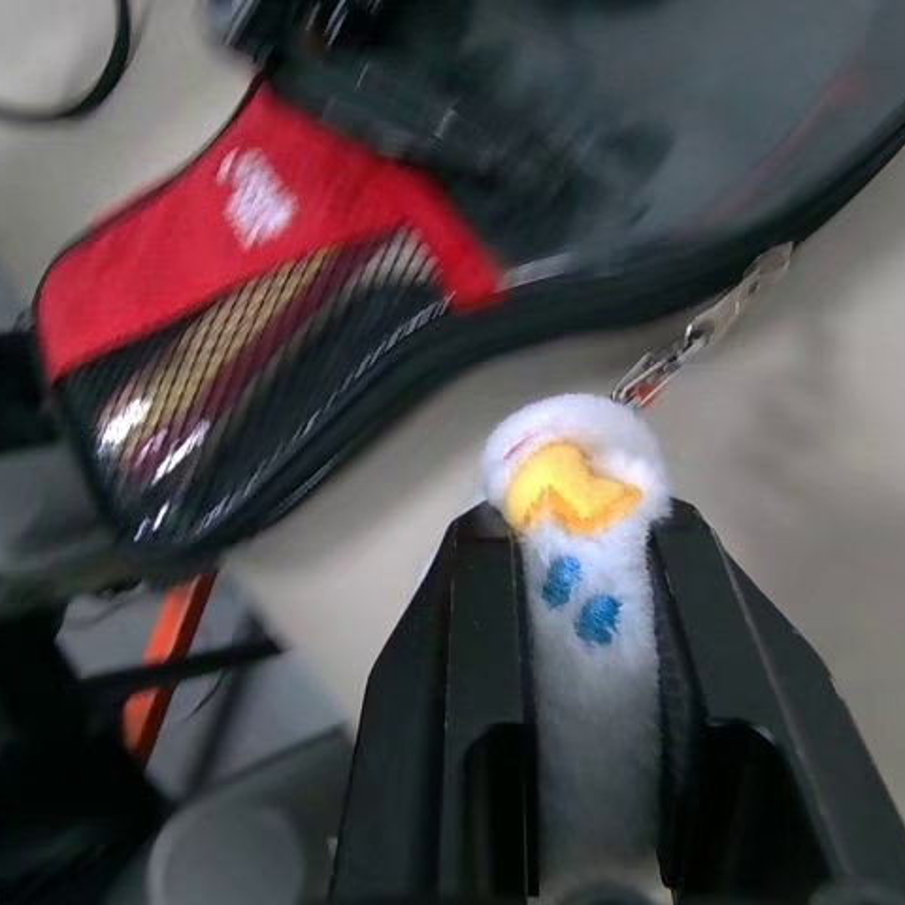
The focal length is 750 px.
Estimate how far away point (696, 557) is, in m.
0.073
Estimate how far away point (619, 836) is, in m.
0.066
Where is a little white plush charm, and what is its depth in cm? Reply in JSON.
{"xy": [577, 547], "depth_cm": 7.5}
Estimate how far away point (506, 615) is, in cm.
6.7
